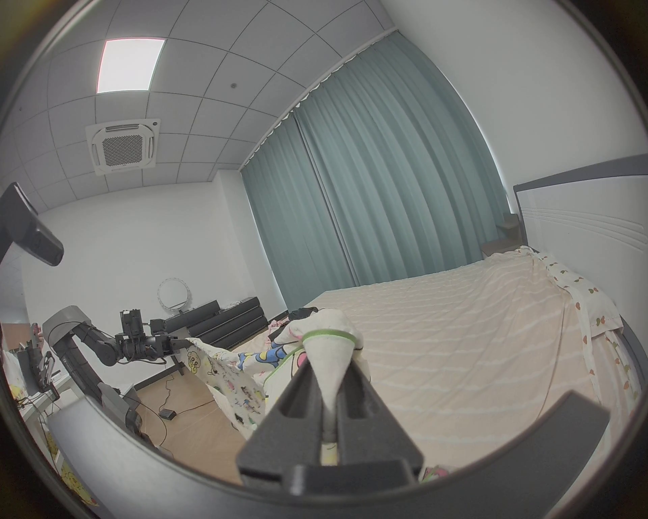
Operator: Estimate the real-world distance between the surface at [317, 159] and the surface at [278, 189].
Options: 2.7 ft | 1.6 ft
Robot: 2.7 ft
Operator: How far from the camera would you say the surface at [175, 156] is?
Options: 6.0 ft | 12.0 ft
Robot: 6.0 ft
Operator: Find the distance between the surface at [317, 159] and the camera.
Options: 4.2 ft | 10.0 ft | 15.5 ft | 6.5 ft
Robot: 6.5 ft
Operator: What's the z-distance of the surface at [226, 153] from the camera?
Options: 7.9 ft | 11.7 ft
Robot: 7.9 ft
